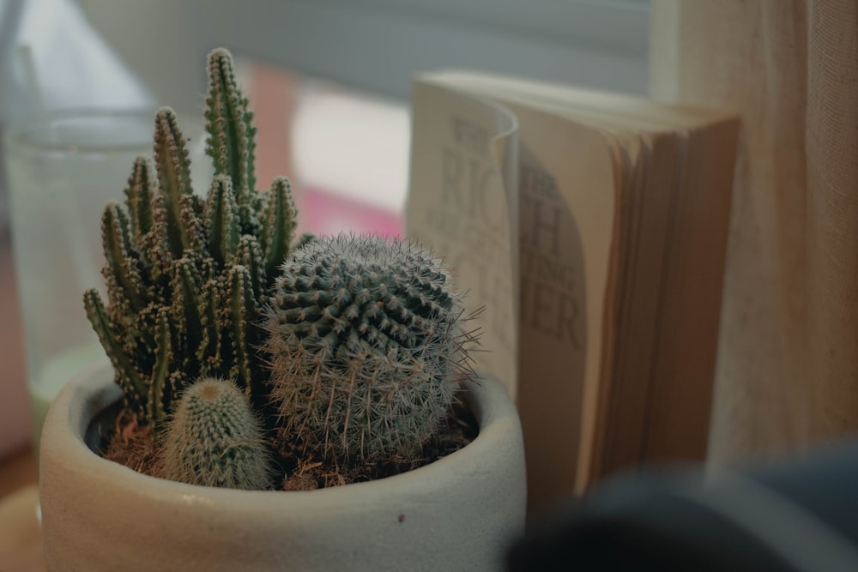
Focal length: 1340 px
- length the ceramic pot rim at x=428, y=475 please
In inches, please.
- Approximately 6.2 in
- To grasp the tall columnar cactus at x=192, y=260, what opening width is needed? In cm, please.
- Approximately 6.3 cm
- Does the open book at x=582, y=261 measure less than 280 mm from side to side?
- Yes
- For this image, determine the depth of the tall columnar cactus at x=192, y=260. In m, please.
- Approximately 0.470 m
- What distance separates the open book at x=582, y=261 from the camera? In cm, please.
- Approximately 53.8 cm
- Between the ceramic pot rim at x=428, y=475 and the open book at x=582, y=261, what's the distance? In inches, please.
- Approximately 5.7 in
